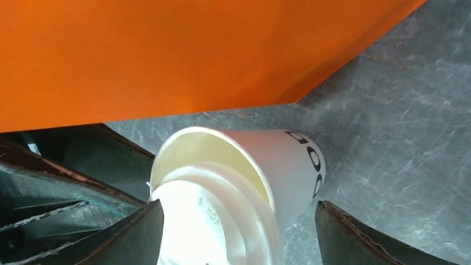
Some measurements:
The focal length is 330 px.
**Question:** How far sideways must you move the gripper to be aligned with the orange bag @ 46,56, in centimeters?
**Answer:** left 5.0

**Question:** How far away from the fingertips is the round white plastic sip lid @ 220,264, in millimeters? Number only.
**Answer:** 28

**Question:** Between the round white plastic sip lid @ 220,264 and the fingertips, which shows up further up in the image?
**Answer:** the fingertips

